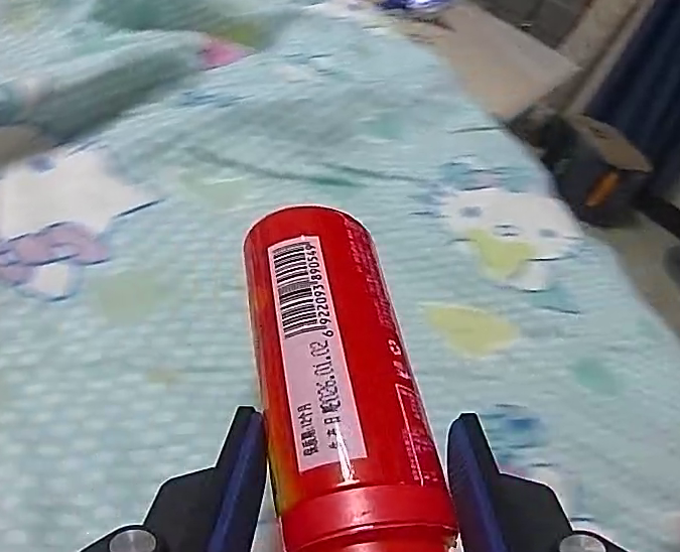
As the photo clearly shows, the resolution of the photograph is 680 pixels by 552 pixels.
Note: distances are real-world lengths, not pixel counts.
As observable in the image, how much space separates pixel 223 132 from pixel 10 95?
0.319 feet

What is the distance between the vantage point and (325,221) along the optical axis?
0.148 meters

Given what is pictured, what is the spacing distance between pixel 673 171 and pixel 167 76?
2.056 m

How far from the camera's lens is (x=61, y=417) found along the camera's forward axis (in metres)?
0.146

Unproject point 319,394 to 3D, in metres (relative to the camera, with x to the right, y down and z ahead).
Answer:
(-0.004, 0.022, 0.114)

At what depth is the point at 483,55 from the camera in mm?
1167

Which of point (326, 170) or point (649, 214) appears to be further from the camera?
point (649, 214)

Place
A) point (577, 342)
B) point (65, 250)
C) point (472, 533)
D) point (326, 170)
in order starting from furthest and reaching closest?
point (326, 170) > point (577, 342) > point (65, 250) > point (472, 533)

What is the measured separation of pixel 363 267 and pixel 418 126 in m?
0.217

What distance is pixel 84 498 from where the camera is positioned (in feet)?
0.434

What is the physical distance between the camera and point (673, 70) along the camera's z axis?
5.560 feet

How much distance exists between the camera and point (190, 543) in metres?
0.080

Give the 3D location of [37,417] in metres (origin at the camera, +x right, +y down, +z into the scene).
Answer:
(-0.078, 0.036, 0.143)

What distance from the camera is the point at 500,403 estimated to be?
0.675 ft

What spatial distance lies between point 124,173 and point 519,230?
191 mm

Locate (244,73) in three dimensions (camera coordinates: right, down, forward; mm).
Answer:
(-48, -100, 293)

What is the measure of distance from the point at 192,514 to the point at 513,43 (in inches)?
58.63

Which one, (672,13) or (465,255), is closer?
(465,255)

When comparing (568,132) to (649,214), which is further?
(649,214)

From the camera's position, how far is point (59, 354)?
0.524 ft

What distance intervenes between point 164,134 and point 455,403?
15.9cm

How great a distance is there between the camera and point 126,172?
22.7 cm

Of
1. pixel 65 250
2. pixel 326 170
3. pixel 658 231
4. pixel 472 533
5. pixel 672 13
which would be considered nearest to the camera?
pixel 472 533
